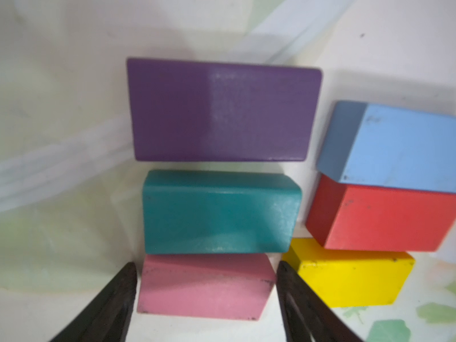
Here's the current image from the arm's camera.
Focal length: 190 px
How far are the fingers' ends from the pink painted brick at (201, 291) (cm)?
1.1 centimeters
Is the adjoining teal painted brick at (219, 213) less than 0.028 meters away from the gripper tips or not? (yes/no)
No
